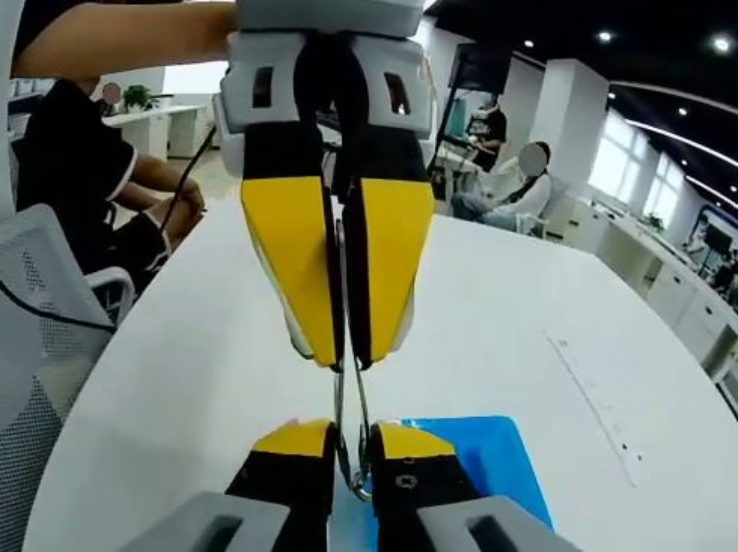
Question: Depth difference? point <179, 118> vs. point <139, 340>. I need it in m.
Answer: ~2.837 meters

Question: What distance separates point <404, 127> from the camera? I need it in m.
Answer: ~0.094 meters

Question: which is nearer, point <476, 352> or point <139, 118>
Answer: point <476, 352>

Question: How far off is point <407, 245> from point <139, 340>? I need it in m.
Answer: ~0.307 meters

